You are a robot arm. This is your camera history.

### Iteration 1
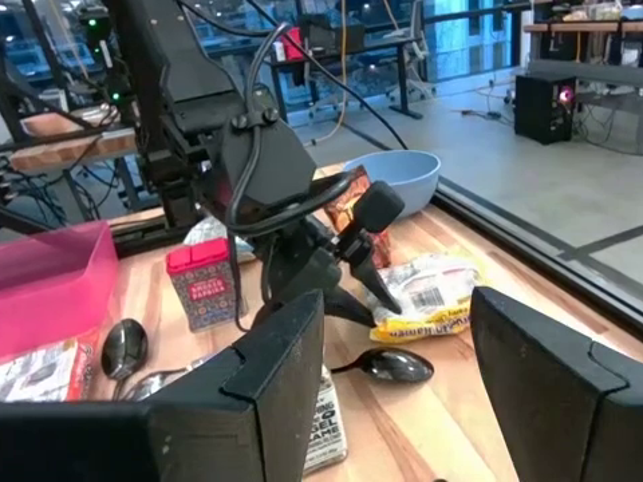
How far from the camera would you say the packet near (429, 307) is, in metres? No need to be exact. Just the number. 0.42

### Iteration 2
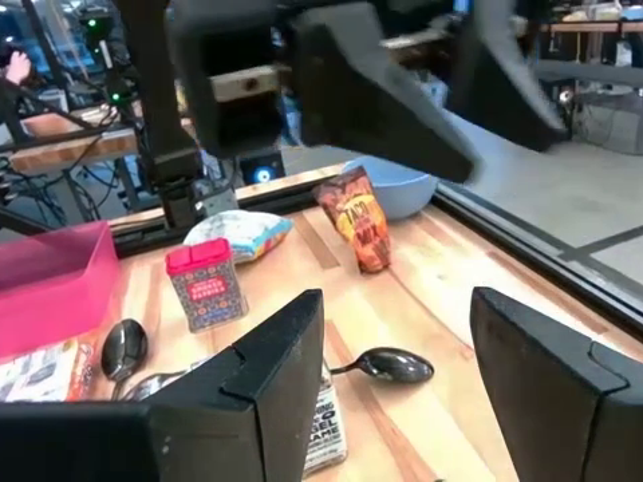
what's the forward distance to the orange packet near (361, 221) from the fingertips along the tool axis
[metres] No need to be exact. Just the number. 0.39
